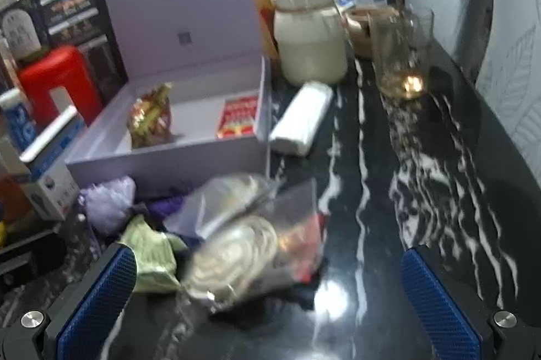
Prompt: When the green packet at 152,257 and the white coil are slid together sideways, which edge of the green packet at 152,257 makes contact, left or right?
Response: right

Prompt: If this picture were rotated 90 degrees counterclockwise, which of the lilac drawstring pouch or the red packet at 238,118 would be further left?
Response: the red packet

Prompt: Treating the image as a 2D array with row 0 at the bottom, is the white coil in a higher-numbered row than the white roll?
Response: no

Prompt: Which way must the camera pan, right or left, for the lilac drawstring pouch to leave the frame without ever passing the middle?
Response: right

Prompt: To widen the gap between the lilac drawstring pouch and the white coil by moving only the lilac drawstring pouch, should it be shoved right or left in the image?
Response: left

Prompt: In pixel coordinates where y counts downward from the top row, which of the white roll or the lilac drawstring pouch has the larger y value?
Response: the lilac drawstring pouch

